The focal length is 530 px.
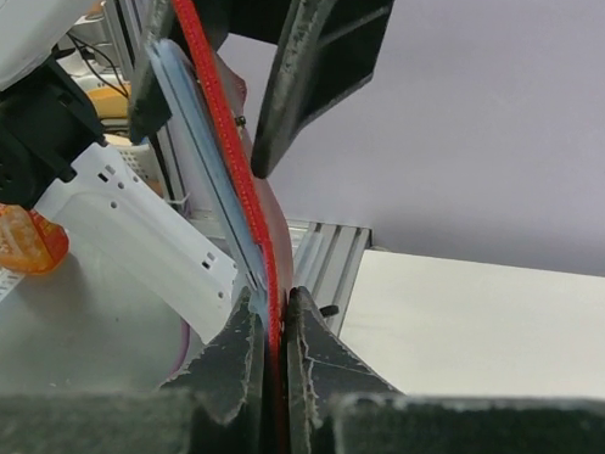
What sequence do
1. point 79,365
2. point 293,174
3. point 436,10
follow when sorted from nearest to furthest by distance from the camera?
point 436,10 → point 79,365 → point 293,174

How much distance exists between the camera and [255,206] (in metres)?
0.107

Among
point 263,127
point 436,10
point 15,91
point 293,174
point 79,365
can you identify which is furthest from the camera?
point 293,174

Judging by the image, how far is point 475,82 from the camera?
1.949ft

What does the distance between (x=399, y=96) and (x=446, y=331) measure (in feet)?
0.917

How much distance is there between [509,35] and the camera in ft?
1.821

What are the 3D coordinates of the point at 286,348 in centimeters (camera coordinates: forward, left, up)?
(9.9, 0.3, -2.3)

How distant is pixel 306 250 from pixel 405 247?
0.483ft

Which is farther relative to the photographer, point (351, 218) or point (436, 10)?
point (351, 218)

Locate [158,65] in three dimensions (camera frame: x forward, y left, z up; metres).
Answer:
(0.108, 0.030, 0.033)

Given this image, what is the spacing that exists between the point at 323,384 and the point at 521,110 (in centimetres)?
59.4

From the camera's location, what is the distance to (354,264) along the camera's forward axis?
70.5 cm

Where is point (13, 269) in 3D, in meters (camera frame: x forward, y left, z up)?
(0.734, 0.412, -0.061)

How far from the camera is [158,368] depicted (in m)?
0.596

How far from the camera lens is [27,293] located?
0.713 metres

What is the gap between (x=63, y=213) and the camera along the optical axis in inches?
15.02

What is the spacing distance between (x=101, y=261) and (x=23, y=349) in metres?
0.167

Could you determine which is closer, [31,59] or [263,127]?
[263,127]

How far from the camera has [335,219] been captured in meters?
0.772

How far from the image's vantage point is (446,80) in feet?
1.980

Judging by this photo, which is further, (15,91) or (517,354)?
(517,354)

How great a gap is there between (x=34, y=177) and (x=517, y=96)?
496 millimetres

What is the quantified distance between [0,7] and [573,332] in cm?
60.9
